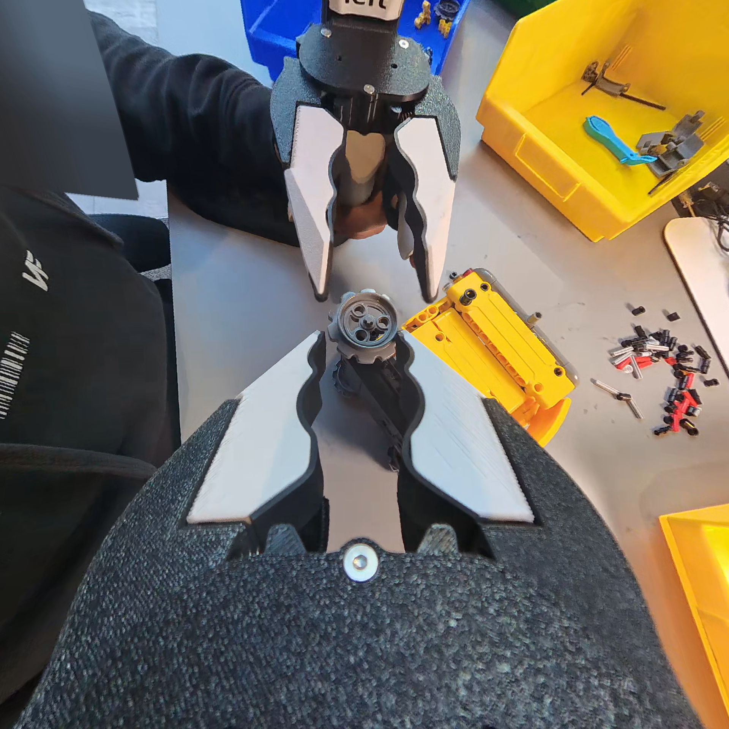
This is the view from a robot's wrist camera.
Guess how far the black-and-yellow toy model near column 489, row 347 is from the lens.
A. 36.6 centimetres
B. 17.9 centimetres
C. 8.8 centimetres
B

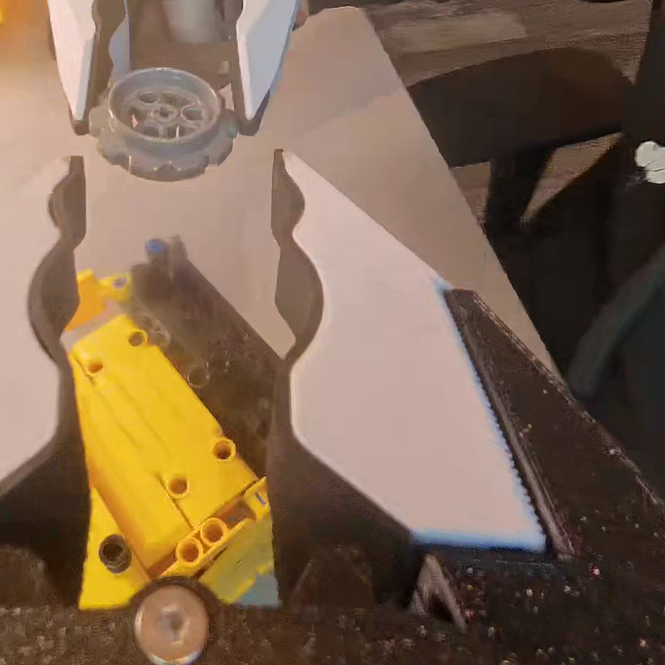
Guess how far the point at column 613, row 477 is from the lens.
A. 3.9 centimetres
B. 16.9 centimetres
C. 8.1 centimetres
C

